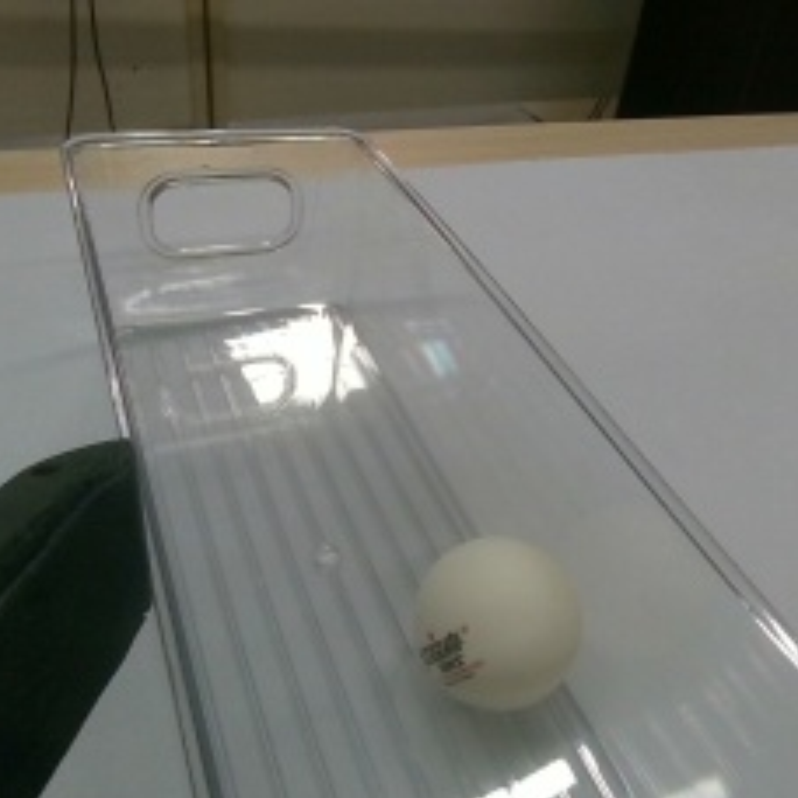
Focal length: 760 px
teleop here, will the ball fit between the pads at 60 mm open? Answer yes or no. Yes.
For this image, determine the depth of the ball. Close to 166 mm.
